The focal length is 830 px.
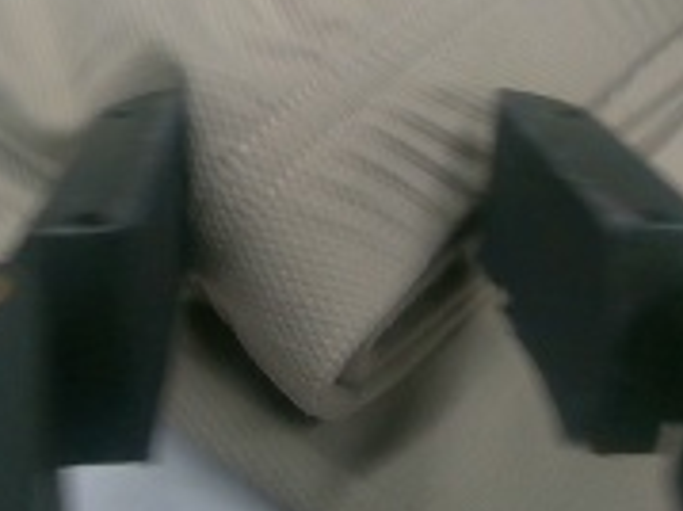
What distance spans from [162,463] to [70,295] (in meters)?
0.035

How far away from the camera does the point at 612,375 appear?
0.252 feet

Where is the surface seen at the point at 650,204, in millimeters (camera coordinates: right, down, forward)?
(28, -5, 77)

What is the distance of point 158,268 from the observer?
0.274ft

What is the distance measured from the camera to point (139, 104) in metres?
0.098

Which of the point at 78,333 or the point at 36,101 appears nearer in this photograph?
the point at 78,333

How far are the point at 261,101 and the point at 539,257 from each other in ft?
0.127

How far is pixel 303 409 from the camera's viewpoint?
0.099m

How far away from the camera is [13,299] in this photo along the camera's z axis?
0.071 m

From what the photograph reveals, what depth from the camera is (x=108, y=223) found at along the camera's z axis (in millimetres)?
75

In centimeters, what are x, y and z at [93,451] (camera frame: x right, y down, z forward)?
(-2.4, 1.9, 8.0)

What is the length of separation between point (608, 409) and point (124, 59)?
72 mm

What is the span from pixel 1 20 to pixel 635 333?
0.287 ft

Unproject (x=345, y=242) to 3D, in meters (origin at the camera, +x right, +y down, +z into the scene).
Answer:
(0.000, -0.002, 0.098)

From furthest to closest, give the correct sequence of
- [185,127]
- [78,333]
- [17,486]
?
[185,127] → [78,333] → [17,486]

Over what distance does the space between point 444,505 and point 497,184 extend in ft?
0.125

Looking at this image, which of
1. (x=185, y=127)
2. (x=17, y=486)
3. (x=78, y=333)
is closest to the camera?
(x=17, y=486)

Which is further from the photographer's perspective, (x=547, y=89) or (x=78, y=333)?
(x=547, y=89)

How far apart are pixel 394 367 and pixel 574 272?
0.030m

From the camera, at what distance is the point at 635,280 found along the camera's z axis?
7.5cm

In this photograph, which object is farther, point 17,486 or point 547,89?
point 547,89

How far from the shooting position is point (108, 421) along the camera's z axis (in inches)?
3.13

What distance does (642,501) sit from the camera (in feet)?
0.331
